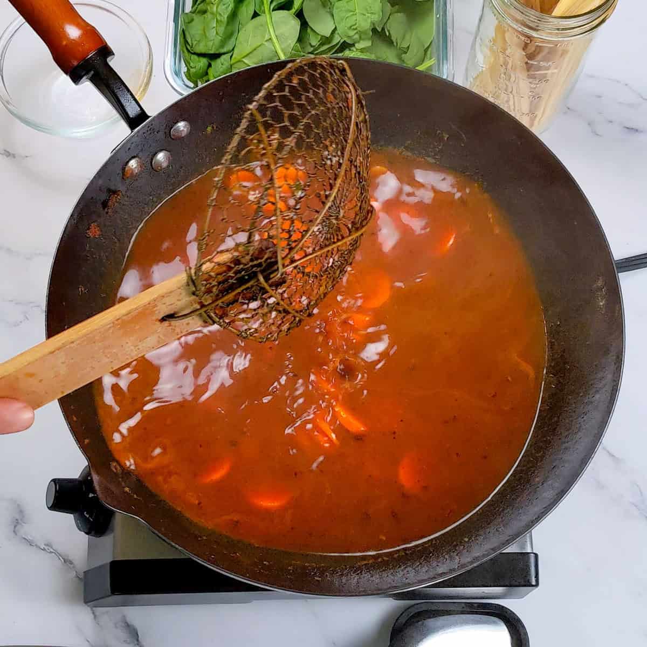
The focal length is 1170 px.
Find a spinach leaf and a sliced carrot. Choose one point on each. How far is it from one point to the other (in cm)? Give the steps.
Spinach leaf: pixel (262, 41), depth ≈ 75.6 cm
Sliced carrot: pixel (269, 498), depth ≈ 67.8 cm
Difference in the image plane ≈ 28.5 cm
Depth difference = 75.6 - 67.8 = 7.8 cm
Straight-line distance = sqrt(difference in the image plane^2 + depth difference^2) = sqrt(28.5^2 + 7.8^2) = 29.5 cm
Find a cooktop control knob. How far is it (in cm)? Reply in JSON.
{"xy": [80, 503], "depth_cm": 66.2}
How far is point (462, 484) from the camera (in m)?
0.686
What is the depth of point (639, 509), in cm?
75.1
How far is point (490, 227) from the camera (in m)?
0.732
